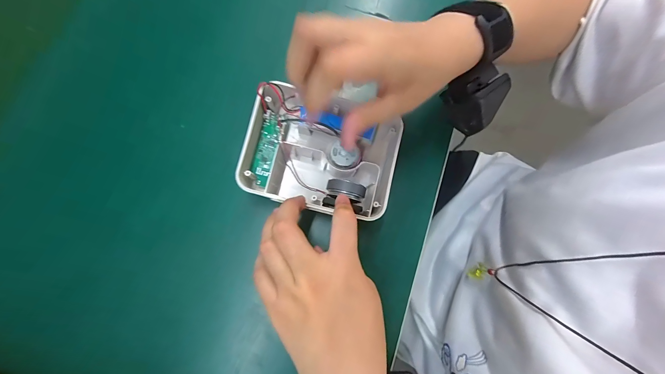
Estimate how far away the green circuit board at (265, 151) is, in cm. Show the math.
Endpoints: (275, 115), (256, 185)
Real size ~ 6.6 cm
Size in pixels = sqrt((275 - 256)**2 + (185 - 115)**2) = 73 px
Focal length ~ 280 px
Distance = focal length * real size / size in pixels = 280 * 6.6 / 73 = 25.3 cm
